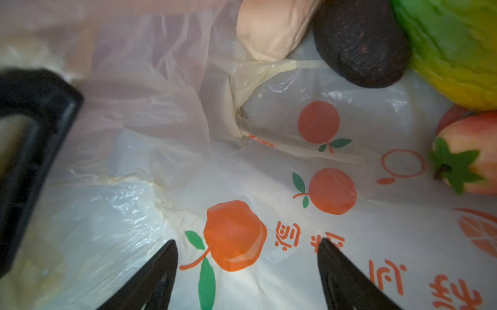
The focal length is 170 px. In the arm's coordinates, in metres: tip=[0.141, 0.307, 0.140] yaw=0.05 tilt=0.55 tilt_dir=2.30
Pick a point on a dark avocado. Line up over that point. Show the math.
Dark avocado: pixel (360, 45)
Spot straight below the gripper: (280, 190)
Gap right in the picture ~ 0.070 m
Gap up in the picture ~ 0.127 m
Picture right, in the arm's axes = (cos(yaw), sin(yaw)) = (cos(0.05), sin(0.05)) = (0.999, 0.050)
Picture up, in the arm's axes = (-sin(yaw), cos(yaw)) = (-0.050, 0.999)
Move = gap right * picture right + gap up * picture up = 0.070 * (0.999, 0.050) + 0.127 * (-0.050, 0.999) = (0.064, 0.130) m
Goal = tip + move = (0.141, 0.307) + (0.064, 0.130) = (0.205, 0.437) m
Distance to move = sqrt(0.064**2 + 0.130**2) = 0.145 m
Lined up before the move (within 0.02 m)? 0.145 >= 0.02, so no
